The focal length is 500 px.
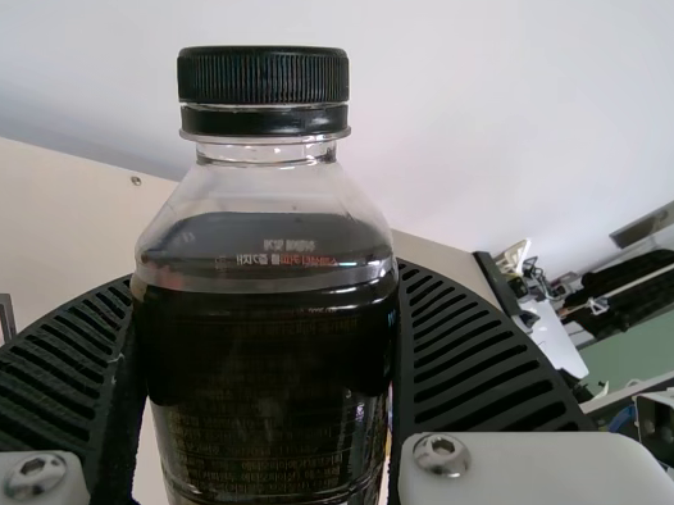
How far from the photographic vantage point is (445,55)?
72.6 cm

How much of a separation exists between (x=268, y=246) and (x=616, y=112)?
111.4cm

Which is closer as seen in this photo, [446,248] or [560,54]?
[560,54]

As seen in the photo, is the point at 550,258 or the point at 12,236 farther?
the point at 550,258

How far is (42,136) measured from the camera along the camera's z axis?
604mm

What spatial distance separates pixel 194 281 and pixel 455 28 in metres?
0.696

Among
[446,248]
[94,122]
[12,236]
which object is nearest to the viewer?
[12,236]

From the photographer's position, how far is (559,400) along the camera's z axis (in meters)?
0.082

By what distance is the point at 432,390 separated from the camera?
0.088 metres

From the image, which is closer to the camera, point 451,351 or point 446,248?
point 451,351

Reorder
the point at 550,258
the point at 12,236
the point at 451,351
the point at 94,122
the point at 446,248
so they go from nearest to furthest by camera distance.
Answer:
the point at 451,351
the point at 12,236
the point at 94,122
the point at 446,248
the point at 550,258

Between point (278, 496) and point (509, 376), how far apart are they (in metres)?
0.055

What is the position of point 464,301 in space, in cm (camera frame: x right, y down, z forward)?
(2.8, 1.1, 11.2)

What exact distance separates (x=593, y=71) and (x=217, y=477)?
38.09 inches

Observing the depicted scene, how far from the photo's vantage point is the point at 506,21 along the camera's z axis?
710 millimetres

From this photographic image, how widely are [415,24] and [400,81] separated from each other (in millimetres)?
91

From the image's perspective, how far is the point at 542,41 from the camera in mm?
770

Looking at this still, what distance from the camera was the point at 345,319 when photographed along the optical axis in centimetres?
9.9

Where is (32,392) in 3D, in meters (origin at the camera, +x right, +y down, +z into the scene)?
(-0.053, 0.024, 0.082)

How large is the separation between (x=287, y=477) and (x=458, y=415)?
0.044 metres

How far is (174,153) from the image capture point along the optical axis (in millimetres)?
716

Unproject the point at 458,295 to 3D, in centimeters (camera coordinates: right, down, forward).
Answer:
(2.7, 1.0, 11.4)

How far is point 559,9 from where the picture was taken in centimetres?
72.6
